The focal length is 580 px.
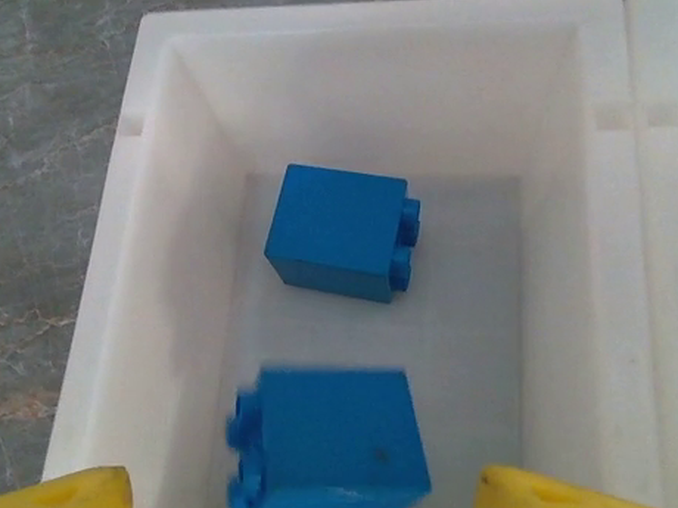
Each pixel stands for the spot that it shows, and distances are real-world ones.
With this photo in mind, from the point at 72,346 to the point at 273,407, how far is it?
0.052 m

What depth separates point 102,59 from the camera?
253 millimetres

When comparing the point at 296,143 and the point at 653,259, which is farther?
the point at 296,143

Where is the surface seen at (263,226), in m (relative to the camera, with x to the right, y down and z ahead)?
(-0.028, -0.010, 0.209)

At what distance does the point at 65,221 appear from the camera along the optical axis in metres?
0.227

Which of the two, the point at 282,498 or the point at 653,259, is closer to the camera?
the point at 653,259

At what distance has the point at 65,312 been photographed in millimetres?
213

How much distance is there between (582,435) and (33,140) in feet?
0.778

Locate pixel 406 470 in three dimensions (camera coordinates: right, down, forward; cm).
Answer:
(1.7, 5.5, 14.6)

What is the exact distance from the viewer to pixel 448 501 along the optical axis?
175 mm

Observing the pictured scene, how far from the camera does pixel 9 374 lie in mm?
208

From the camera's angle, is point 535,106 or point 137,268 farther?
point 535,106

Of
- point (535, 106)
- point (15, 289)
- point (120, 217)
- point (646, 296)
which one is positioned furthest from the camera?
point (15, 289)

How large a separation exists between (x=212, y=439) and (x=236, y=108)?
0.107 meters

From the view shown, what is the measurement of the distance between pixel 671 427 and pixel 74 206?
0.214 m

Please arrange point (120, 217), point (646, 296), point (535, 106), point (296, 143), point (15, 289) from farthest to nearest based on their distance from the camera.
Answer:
1. point (15, 289)
2. point (296, 143)
3. point (535, 106)
4. point (120, 217)
5. point (646, 296)

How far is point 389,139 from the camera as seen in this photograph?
18.9 centimetres

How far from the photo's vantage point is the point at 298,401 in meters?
0.150

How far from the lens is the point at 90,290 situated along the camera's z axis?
0.129 m

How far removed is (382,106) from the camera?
0.174 metres

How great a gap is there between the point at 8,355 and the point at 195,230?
0.341 feet

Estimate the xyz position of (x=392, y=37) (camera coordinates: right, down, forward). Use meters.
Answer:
(0.013, -0.054, 0.148)

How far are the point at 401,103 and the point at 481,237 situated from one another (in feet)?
0.187
